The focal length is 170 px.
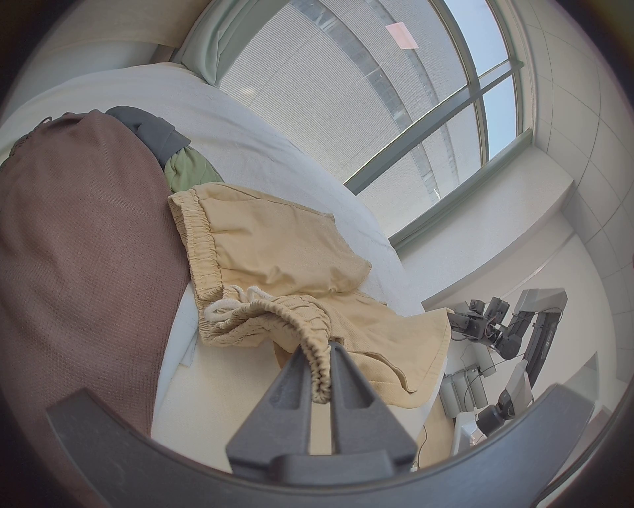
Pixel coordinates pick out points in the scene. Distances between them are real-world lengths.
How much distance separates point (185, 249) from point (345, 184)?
1.533m

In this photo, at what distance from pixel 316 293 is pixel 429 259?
2.089 m

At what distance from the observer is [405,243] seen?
203.6 centimetres

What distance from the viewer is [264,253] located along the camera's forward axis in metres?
0.230

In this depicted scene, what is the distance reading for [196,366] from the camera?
11.7 cm

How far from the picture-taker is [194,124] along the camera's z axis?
282 mm

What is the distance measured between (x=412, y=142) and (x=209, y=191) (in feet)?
5.118

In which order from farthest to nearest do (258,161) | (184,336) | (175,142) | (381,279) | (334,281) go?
(381,279) > (258,161) > (334,281) > (175,142) > (184,336)

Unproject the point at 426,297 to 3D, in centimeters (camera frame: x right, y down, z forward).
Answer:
(130.2, 51.6, 180.1)

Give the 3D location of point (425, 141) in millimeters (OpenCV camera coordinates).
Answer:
(970, -1010, 1192)

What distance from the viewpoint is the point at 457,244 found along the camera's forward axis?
1.662m

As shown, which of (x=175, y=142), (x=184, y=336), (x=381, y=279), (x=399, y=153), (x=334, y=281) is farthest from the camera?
(x=399, y=153)

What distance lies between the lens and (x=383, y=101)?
3.142 ft

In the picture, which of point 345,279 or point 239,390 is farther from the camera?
point 345,279

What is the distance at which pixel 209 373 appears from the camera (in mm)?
121

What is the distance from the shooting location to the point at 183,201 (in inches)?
5.95

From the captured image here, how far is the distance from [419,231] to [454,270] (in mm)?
633

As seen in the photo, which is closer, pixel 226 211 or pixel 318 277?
pixel 226 211

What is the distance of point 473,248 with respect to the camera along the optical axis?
1535 mm

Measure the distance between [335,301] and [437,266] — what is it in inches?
79.39

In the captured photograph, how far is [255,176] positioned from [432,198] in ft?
7.048

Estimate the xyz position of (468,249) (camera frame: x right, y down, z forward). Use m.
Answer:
(1.747, -0.062, 1.574)

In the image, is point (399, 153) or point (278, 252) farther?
point (399, 153)
